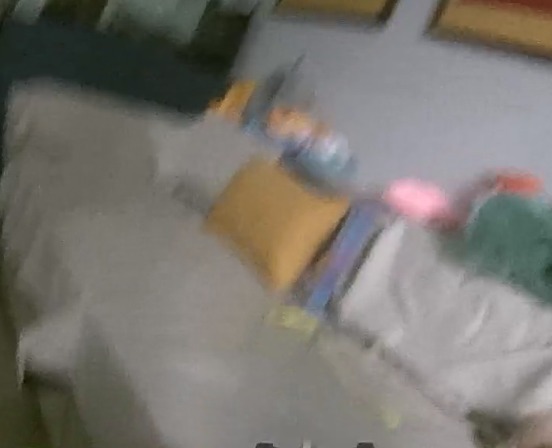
[request] Compute the depth of the surface at (15, 237) in camera coordinates.
A. 0.66 m
B. 1.45 m
[reply] B
[request] Estimate depth: the surface at (269, 131).
A. 2.68 m
B. 1.83 m
[reply] B
[request] The surface at (249, 239) and the surface at (269, 131): distance?
A. 1.87 m
B. 0.98 m
C. 3.54 m
D. 0.52 m
[reply] D
[request] In this picture, how far from the camera is the surface at (168, 26)?
A. 0.83 m
B. 2.42 m
C. 1.42 m
D. 4.12 m
[reply] B
